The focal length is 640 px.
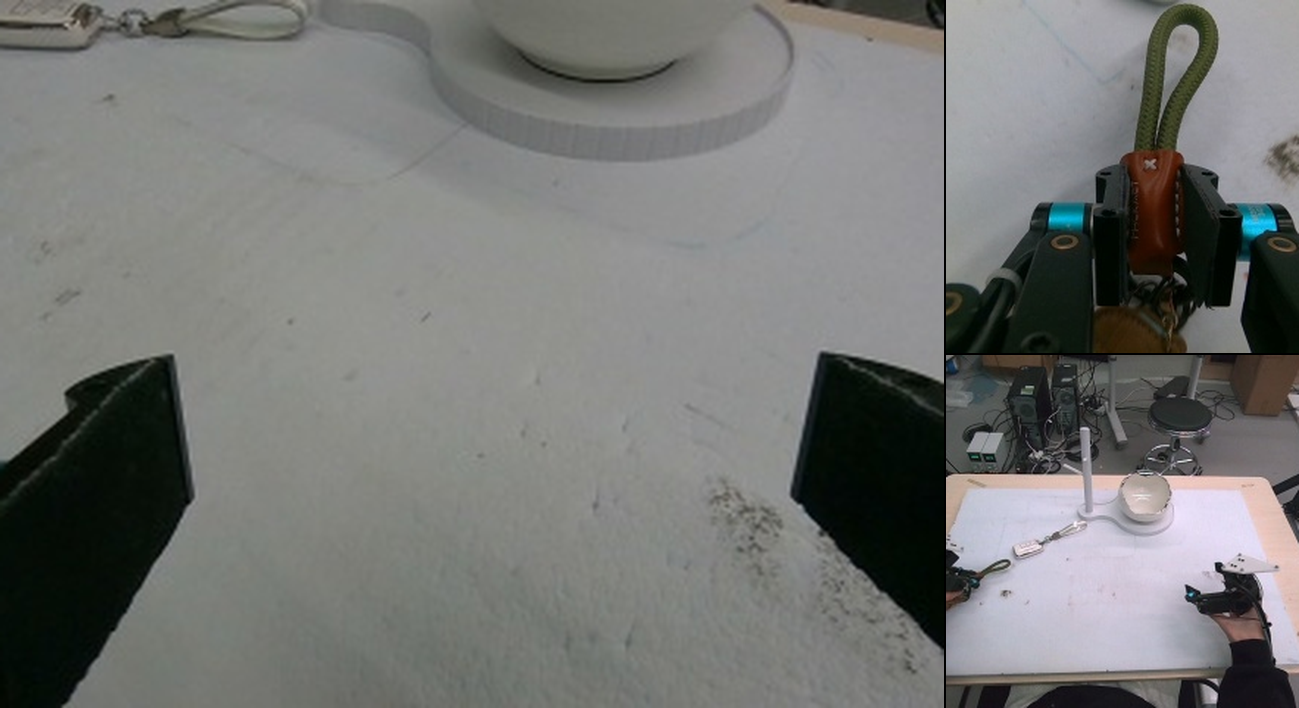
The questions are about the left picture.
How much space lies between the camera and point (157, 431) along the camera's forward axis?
81 millimetres

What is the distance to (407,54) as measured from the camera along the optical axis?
32.7 cm

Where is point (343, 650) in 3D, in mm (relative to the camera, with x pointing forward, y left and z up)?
(140, 29, -66)

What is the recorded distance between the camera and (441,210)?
9.54 inches

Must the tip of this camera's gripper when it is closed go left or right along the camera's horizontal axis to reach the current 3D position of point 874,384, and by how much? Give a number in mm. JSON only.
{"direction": "right", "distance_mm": 50}

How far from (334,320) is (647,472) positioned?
0.345 feet

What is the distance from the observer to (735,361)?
0.20m

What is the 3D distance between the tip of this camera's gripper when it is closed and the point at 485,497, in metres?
0.06

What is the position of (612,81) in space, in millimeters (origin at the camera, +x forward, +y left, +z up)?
(278, -59, 116)

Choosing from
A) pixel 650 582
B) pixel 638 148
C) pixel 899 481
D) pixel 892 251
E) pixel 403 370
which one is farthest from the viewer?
pixel 638 148

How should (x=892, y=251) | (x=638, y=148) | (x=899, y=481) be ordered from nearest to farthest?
(x=899, y=481), (x=892, y=251), (x=638, y=148)

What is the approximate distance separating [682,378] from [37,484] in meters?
0.17

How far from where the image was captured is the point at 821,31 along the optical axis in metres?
0.34

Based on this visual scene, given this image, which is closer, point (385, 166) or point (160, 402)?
point (160, 402)

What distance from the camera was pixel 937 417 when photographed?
0.07m

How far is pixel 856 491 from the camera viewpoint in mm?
86

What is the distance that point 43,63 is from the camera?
13.04 inches

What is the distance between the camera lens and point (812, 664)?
0.461 feet

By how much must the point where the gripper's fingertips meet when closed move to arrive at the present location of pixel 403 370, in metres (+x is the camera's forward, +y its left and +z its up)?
(0.079, 0.021, 0.004)

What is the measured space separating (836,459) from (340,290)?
159 mm

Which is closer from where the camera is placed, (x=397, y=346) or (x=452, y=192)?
(x=397, y=346)

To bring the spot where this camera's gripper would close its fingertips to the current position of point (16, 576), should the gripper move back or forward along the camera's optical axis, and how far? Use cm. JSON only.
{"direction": "back", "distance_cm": 5.7}

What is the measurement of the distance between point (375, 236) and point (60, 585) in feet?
0.60

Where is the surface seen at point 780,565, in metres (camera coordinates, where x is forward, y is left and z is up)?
(0.155, -0.071, -0.049)

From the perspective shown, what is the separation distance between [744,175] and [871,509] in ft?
0.66

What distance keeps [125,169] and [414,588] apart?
0.22 m

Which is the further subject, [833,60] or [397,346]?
[833,60]
